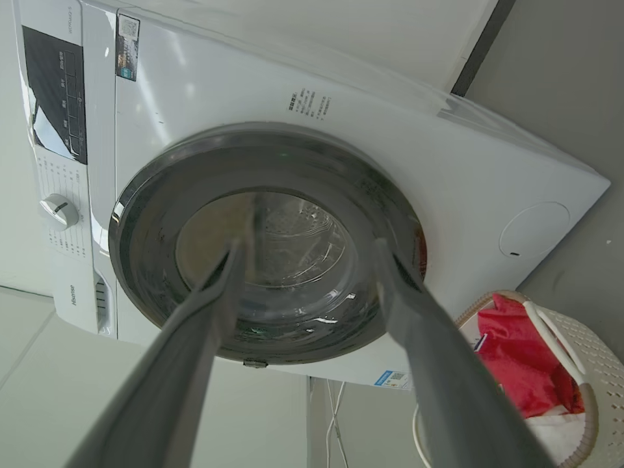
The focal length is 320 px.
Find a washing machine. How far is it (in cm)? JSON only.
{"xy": [213, 138], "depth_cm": 37.0}
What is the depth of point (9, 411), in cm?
102.6
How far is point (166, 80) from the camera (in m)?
0.37
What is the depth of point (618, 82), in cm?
51.3
